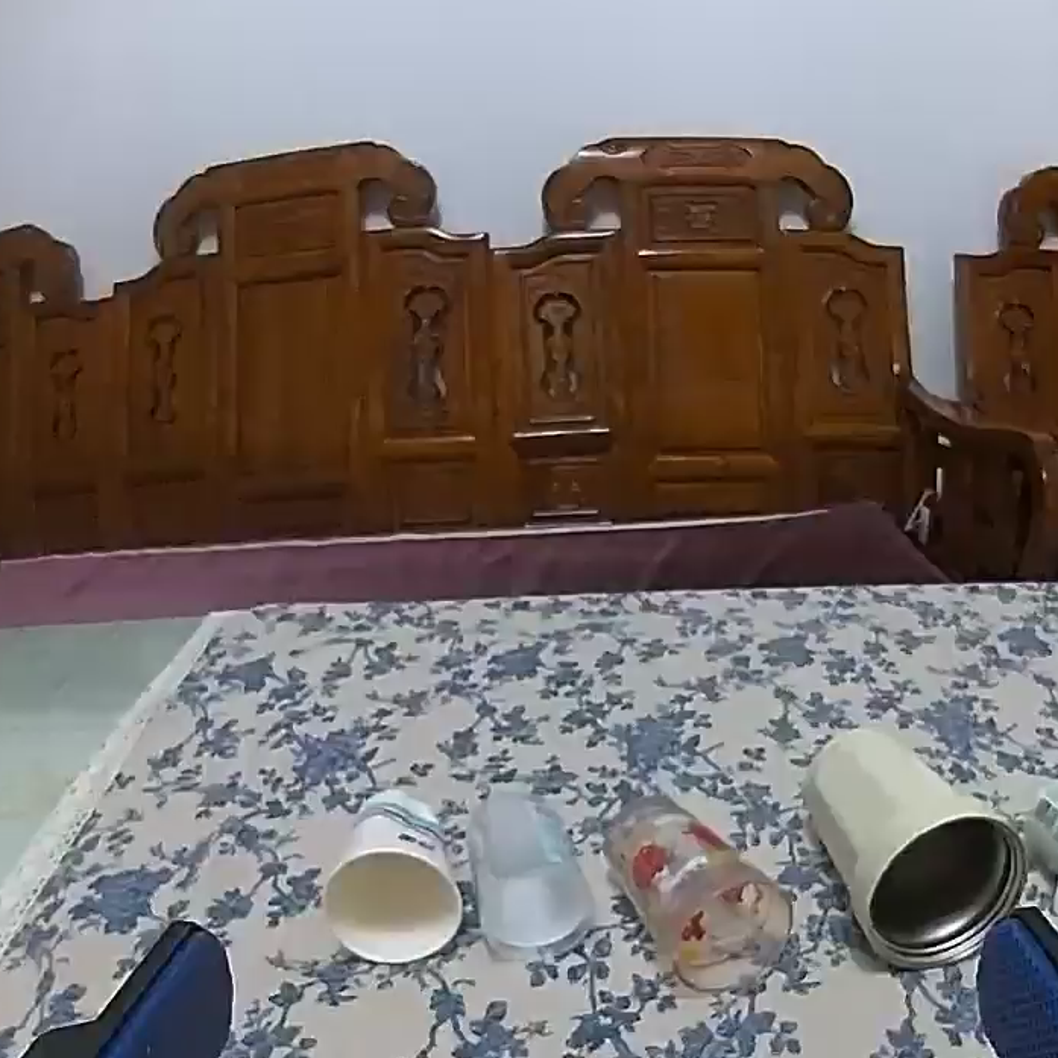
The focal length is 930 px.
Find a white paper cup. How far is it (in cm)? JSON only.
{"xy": [393, 900], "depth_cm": 45.9}
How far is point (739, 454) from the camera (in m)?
1.522
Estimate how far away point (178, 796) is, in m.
0.606
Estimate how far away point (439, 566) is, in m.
1.351
